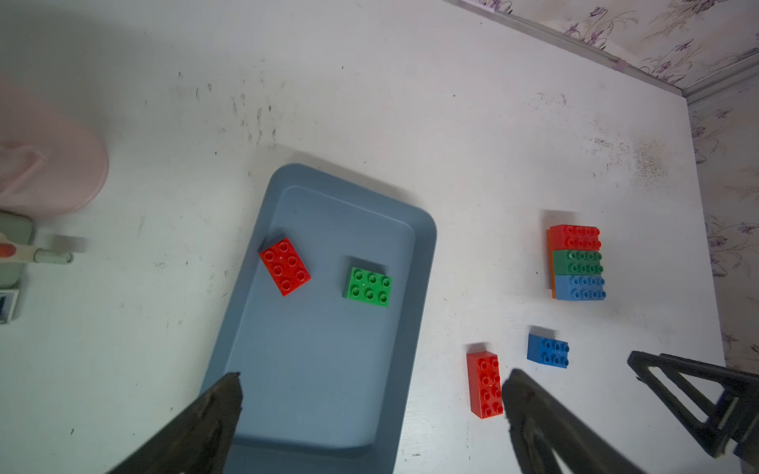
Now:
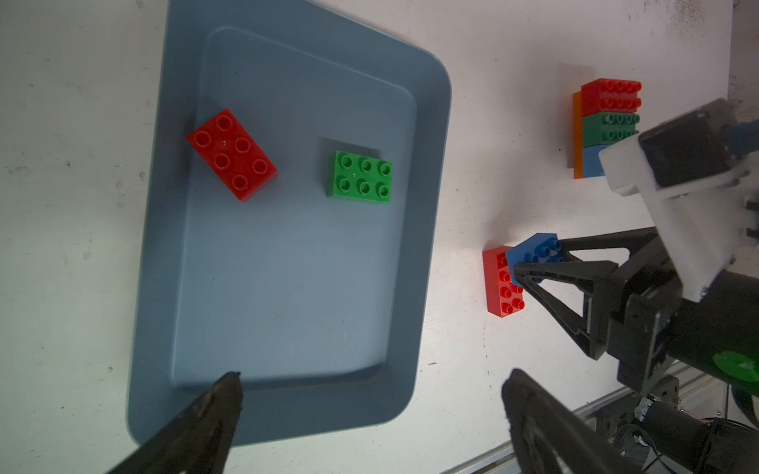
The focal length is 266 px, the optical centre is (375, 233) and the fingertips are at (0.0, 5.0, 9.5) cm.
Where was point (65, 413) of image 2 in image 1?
[133, 439]
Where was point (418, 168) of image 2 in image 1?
[412, 282]
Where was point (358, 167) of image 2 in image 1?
[366, 280]
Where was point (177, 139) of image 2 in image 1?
[253, 253]
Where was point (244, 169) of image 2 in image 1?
[290, 277]
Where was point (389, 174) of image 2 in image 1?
[389, 286]
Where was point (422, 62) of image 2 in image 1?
[414, 212]
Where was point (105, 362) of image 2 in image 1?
[170, 403]
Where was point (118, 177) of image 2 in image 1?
[211, 273]
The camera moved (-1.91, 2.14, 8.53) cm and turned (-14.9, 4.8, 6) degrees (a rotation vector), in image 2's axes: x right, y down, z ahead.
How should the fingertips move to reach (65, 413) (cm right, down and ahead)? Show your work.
Match in image 1: (133, 439)
Lens distortion: small
With the camera's turn undone = (133, 439) rotated by (14.9, -4.8, -6) degrees = (151, 377)
Disparity in x = 151 - 65 = 86 px
Pixels from centre = 151 - 375 = -224 px
Depth = (focal length × move right - pixels from centre × move ahead) / disparity = (266 × (-1.91) - (-224) × 8.53) / 86 = (-508.06 - (-1910.72)) / 86 = 1402.66 / 86 = 16.3 cm
Right of the camera ≈ -19.1 cm
Down from the camera ≈ 10.4 cm
From the fingertips = (right, down, depth) - fingertips = (-19.1, 10.4, 16.3) - (0.0, 5.0, 9.5) = (-19.1, 5.4, 6.8) cm
Between the fingers? no
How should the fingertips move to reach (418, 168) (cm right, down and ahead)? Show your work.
Match in image 1: (412, 282)
Lens distortion: small, but non-square pixels can throw off triangulation
Depth by eye ≈ 23.6 cm
Right of the camera ≈ 3.8 cm
Down from the camera ≈ -5.4 cm
From the fingertips = (right, down, depth) - fingertips = (3.8, -5.4, 23.6) - (0.0, 5.0, 9.5) = (3.8, -10.4, 14.1) cm
Between the fingers? no
